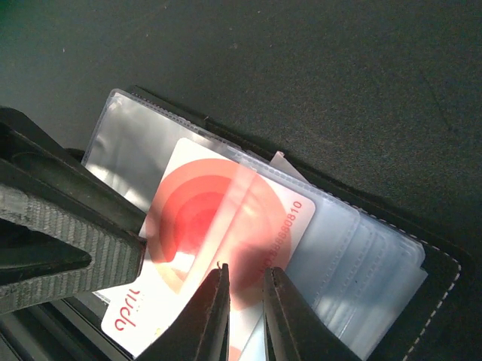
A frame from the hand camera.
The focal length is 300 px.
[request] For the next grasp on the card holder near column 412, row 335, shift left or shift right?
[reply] right
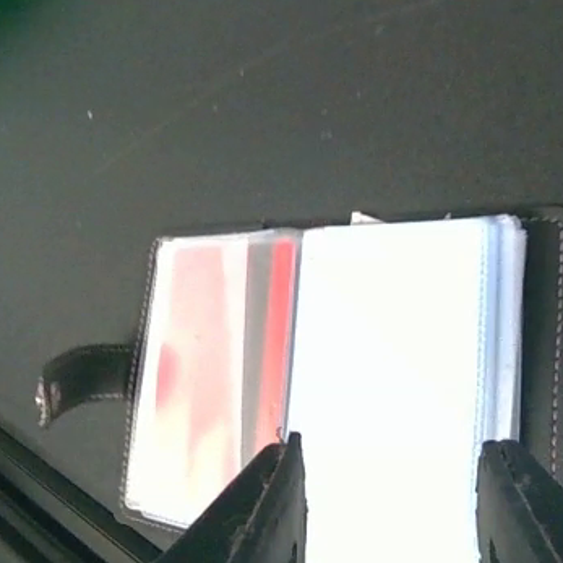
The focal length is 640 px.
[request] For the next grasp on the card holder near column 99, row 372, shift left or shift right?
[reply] left
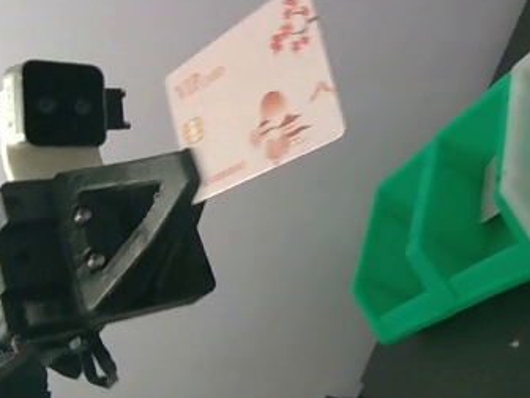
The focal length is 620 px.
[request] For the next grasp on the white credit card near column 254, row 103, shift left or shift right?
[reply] left
